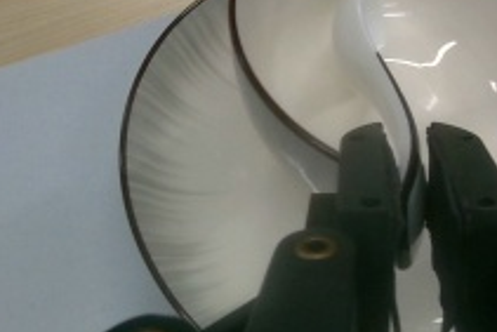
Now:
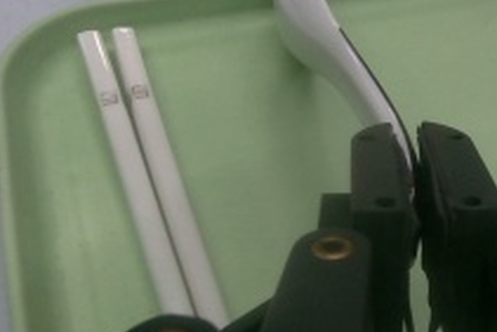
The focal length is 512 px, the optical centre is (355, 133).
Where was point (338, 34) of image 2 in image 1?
moved
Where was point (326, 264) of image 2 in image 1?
on the gripper
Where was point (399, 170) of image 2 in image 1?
on the gripper
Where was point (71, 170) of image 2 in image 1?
out of view
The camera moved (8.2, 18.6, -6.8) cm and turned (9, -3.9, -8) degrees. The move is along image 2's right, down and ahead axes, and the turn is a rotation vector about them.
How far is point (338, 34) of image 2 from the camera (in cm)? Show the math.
Match in image 1: it moved, so can't triangulate
Depth by eye ≈ 13.7 cm
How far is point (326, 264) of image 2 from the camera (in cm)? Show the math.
Match in image 1: it moves with the camera, so can't triangulate
Depth by eye ≈ 6.8 cm
